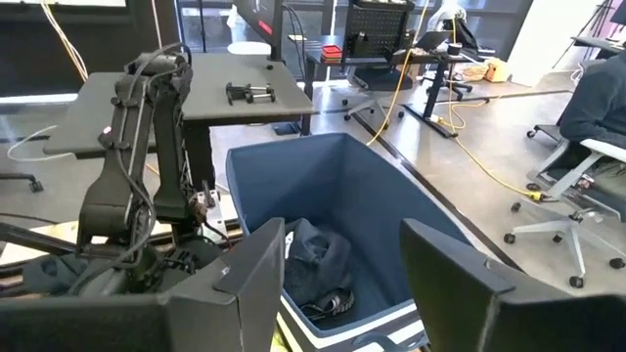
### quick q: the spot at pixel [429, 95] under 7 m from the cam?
Yep

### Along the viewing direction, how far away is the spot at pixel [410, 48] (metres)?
Roughly 2.491 m.

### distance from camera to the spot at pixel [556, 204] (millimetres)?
It's about 2433 mm away.

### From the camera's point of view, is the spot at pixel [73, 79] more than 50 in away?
Yep

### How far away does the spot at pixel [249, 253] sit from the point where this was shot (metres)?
I'd estimate 0.076 m.

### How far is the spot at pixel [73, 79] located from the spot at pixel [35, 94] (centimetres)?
It's about 35.9 cm.

